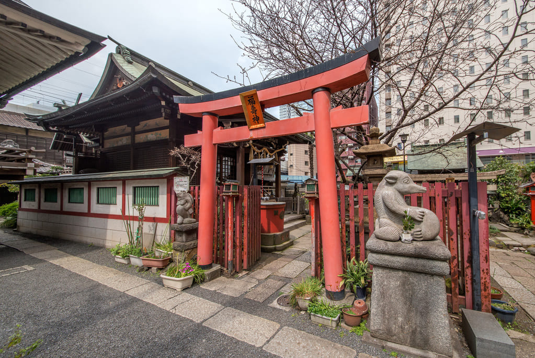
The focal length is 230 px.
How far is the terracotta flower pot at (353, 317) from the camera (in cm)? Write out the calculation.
Edges: (343, 316), (361, 316)
True size ≈ 24.3 cm
Size in the image = 361 - 343 = 18 px
Distance from the camera = focal length · true size / size in the image = 230 · 24.3 / 18 = 310.5 cm
